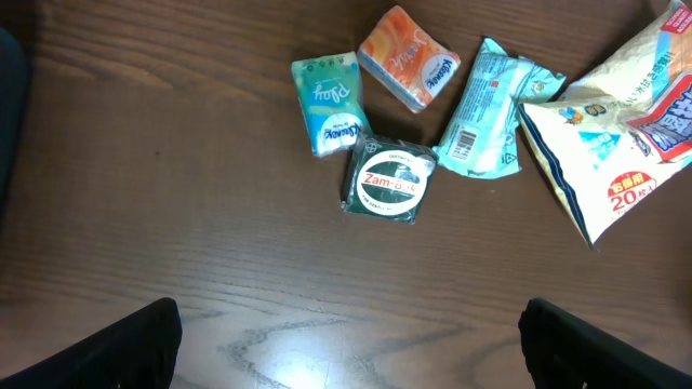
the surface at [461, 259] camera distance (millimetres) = 324
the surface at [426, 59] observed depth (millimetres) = 285
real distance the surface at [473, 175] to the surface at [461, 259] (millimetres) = 80
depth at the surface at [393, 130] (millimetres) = 315
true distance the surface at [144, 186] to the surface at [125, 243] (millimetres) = 49
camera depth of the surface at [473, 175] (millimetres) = 302
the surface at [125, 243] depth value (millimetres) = 286
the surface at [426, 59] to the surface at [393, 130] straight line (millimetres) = 65
